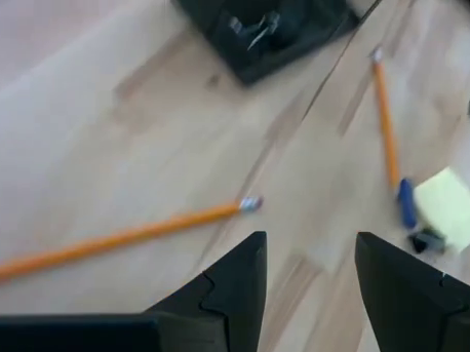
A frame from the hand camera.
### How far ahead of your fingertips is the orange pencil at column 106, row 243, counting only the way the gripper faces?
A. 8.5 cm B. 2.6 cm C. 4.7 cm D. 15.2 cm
A

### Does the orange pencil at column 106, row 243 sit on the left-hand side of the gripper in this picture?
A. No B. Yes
B

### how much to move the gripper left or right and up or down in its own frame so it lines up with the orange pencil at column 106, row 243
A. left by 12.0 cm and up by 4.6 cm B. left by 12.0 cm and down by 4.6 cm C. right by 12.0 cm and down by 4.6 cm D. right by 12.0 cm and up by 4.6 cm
B

